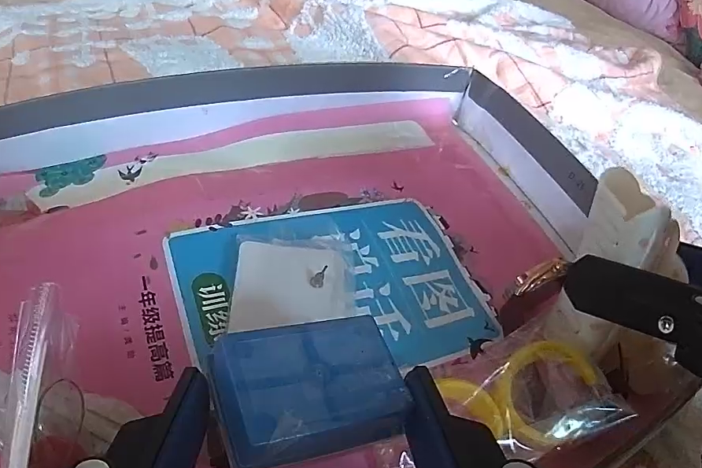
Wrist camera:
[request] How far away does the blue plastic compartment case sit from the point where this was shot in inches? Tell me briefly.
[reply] I'd estimate 4.1 in.
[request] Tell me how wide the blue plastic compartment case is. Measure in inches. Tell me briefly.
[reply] Around 1.7 in across.
